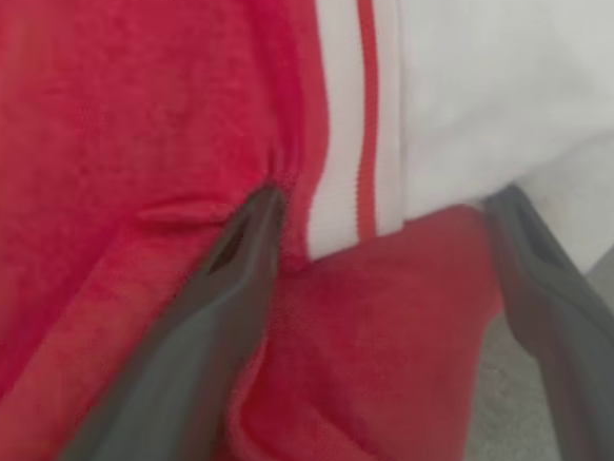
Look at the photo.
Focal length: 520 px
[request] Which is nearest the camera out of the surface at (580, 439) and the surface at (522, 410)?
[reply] The surface at (580, 439)
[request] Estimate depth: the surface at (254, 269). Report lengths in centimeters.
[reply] 8.7 cm
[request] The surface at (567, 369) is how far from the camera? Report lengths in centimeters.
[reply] 6.8 cm
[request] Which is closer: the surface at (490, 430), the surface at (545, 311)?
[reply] The surface at (545, 311)
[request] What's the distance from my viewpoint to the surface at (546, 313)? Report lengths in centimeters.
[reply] 7.3 cm
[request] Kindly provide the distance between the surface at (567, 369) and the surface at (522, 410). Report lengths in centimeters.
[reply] 7.0 cm
